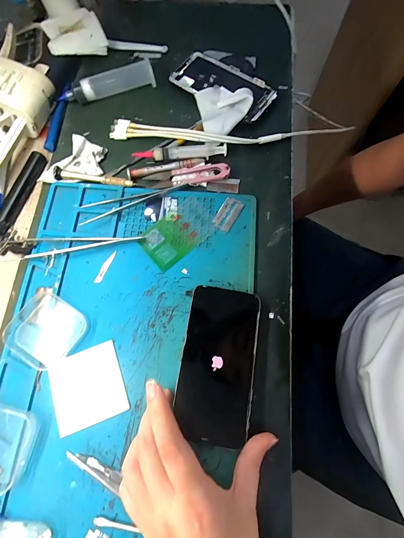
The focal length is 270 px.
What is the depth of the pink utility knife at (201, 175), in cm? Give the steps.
Opposite edges: (171, 180), (230, 169)
Physical size parallel to the image plane ≈ 7.2 cm
Size in pixels = sqrt((230 - 171)^2 + (180 - 169)^2) = 60 px
Distance from the camera = focal length * physical size / size in pixels = 270 * 7.2 / 60 = 32.4 cm
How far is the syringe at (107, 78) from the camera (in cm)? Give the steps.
Opposite edges: (58, 98), (154, 76)
Physical size parallel to the image plane ≈ 13.1 cm
Size in pixels = sqrt((154 - 58)^2 + (98 - 76)^2) = 98 px
Distance from the camera = focal length * physical size / size in pixels = 270 * 13.1 / 98 = 36.1 cm
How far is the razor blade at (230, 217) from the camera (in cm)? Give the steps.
Opposite edges: (237, 199), (218, 230)
Physical size parallel to the image plane ≈ 4.2 cm
Size in pixels = sqrt((237 - 218)^2 + (230 - 199)^2) = 36 px
Distance from the camera = focal length * physical size / size in pixels = 270 * 4.2 / 36 = 31.5 cm
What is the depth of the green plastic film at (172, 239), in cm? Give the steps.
Opposite edges: (149, 257), (188, 223)
Physical size parallel to the image plane ≈ 5.9 cm
Size in pixels = sqrt((188 - 149)^2 + (257 - 223)^2) = 52 px
Distance from the camera = focal length * physical size / size in pixels = 270 * 5.9 / 52 = 30.6 cm
